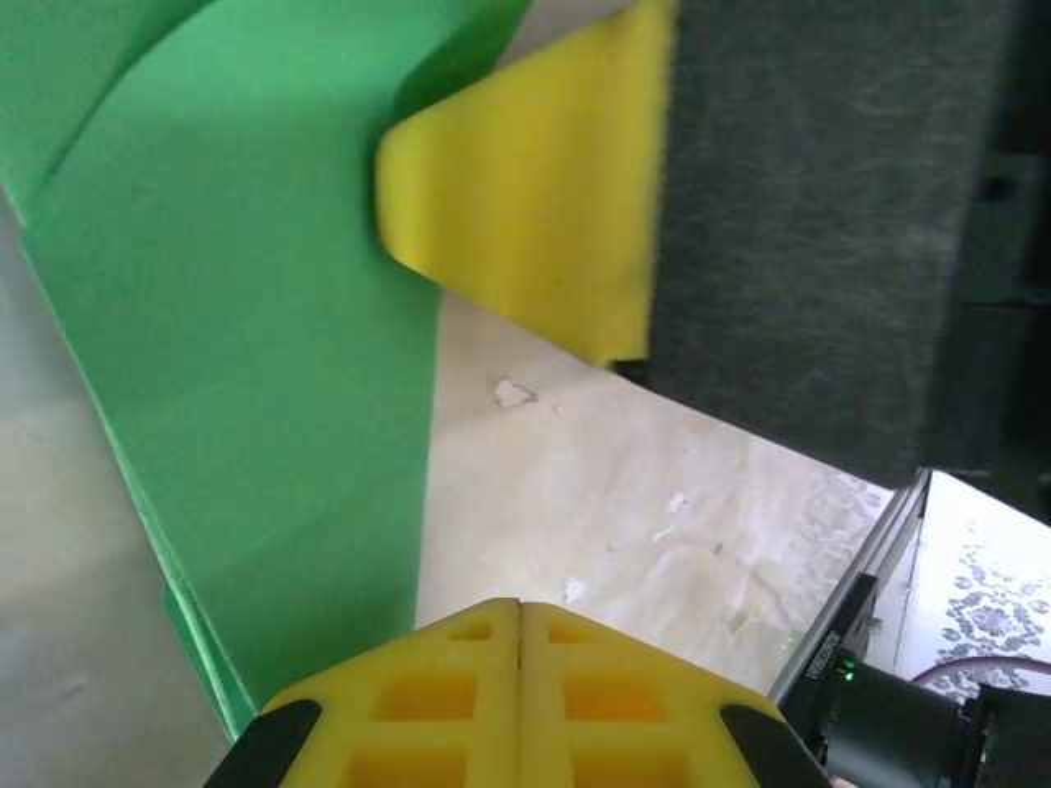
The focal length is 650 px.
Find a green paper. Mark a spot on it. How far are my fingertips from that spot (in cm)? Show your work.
Where the fingertips would meet: at (520, 635), depth ≈ 9.4 cm
Green paper: at (250, 337), depth ≈ 7.7 cm
Ahead = object depth - fingertip depth = 7.7 - 9.4 = -1.7 cm
Right of the fingertips ≈ -3.2 cm
Down from the fingertips ≈ -4.2 cm
Total distance = sqrt(ahead^2 + right^2 + down^2) = sqrt((-1.7)^2 + (-3.2)^2 + (-4.2)^2) = 5.5 cm
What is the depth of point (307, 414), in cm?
8.5
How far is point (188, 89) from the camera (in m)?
0.066
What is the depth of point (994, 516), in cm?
56.3
